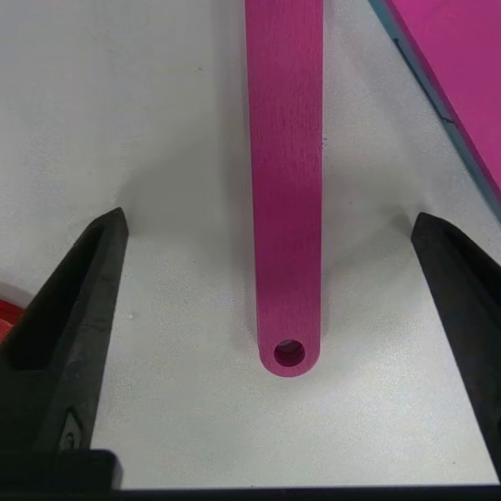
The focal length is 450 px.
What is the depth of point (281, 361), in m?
0.135
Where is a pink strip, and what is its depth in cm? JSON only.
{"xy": [285, 23], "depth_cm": 10.5}
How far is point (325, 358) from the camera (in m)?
0.141
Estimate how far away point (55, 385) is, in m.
0.072
